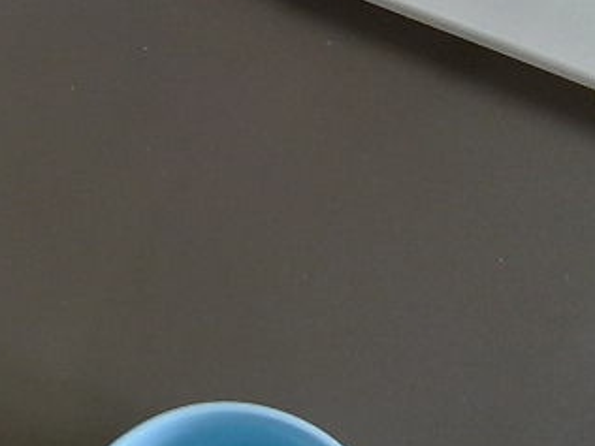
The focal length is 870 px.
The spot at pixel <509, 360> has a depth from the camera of 271 mm.
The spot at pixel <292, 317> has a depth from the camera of 275 mm.
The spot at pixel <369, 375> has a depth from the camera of 271 mm.
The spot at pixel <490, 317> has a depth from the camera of 274 mm.
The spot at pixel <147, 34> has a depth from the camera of 300 mm.
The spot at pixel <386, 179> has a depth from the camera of 285 mm.
